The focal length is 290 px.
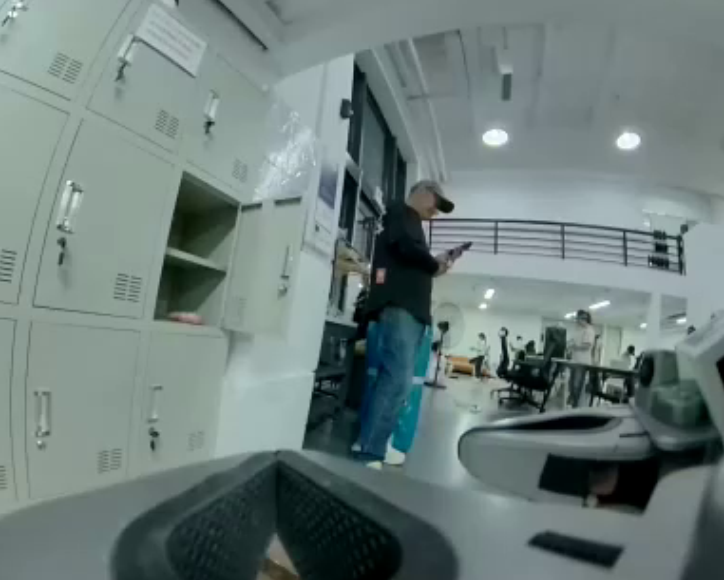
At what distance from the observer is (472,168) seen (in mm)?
6181

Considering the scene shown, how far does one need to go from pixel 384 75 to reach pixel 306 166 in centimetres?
322.4

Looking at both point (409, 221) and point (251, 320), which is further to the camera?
point (409, 221)

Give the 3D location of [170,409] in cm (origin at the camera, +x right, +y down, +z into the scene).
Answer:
(-51.6, 33.7, 63.0)

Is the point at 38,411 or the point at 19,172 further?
the point at 38,411

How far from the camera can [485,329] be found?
5.563m

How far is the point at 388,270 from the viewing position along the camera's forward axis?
153.9 centimetres

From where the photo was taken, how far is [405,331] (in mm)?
1448

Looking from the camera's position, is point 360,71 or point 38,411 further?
point 360,71

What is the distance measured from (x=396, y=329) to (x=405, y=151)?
4.415 metres

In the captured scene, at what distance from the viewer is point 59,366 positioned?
0.359 metres

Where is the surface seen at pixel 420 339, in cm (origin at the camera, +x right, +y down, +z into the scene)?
(31.1, 25.3, 152.9)

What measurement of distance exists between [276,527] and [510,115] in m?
6.052

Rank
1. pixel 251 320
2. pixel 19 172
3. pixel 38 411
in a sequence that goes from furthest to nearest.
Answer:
pixel 251 320 > pixel 38 411 > pixel 19 172

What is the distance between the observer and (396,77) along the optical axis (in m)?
3.968

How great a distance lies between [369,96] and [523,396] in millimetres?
4798

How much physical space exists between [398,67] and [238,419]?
4.938 meters

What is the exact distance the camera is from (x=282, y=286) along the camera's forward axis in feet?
2.534

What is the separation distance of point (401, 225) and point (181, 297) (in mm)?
1134

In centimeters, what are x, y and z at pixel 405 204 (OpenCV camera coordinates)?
(25.5, -47.9, 165.2)

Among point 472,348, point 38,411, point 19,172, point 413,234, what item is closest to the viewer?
point 19,172

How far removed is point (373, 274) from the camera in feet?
5.262

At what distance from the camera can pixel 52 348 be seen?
0.347 m
